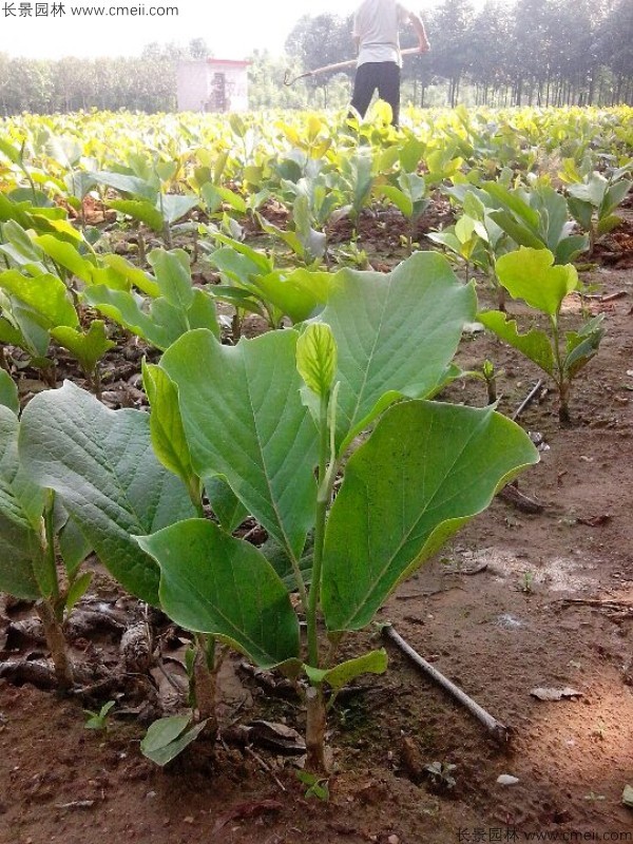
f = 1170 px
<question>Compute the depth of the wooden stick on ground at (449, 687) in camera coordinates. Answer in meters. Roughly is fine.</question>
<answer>Roughly 0.73 m</answer>
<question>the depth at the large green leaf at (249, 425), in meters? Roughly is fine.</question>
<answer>Roughly 0.66 m</answer>
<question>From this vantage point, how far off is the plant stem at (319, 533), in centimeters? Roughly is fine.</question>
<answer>Roughly 62 cm</answer>
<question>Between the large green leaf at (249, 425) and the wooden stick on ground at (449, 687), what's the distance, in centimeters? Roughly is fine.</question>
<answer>Roughly 21 cm</answer>
